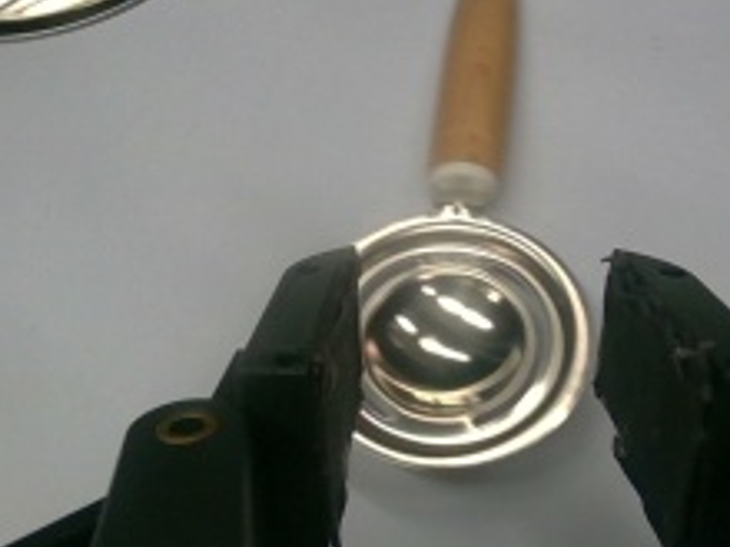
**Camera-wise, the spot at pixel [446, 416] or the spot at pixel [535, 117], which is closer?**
spot at pixel [446, 416]

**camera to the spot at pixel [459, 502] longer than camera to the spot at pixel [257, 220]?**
no

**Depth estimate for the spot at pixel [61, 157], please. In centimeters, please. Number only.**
24.4

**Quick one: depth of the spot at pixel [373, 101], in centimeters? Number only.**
24.6

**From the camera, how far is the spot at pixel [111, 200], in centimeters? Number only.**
23.2

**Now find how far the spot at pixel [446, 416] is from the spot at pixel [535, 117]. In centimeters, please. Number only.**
11.3

